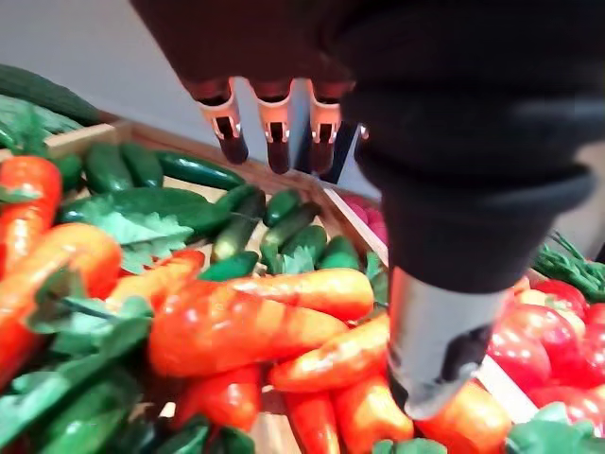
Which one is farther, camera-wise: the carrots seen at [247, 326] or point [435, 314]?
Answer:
the carrots seen at [247, 326]
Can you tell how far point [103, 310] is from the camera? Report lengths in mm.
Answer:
123 millimeters
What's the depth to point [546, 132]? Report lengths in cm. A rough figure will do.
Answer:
5 centimeters
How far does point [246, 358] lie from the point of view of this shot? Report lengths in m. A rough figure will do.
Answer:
0.14 meters
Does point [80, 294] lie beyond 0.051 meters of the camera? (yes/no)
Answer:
yes
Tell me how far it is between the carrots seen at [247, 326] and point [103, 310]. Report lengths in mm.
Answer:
61 millimeters
